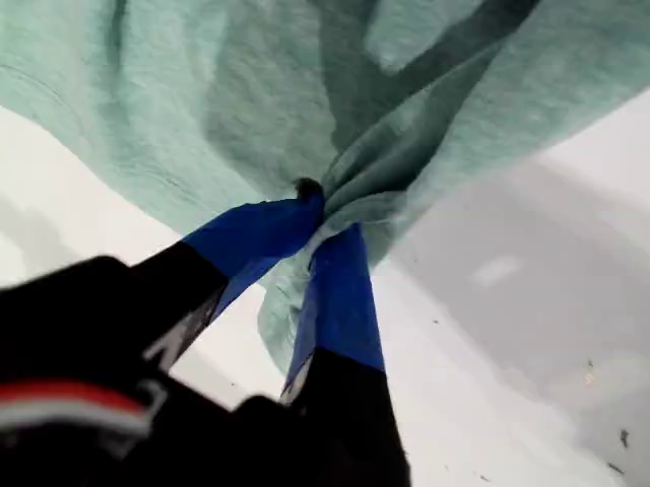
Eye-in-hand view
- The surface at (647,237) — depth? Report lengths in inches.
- roughly 5 inches
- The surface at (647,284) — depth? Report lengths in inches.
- roughly 6 inches
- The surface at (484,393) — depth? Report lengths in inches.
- roughly 8 inches
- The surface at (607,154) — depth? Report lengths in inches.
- roughly 5 inches
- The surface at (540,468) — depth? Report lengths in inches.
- roughly 8 inches
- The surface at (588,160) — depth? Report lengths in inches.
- roughly 5 inches
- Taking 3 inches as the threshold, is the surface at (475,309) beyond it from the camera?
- yes
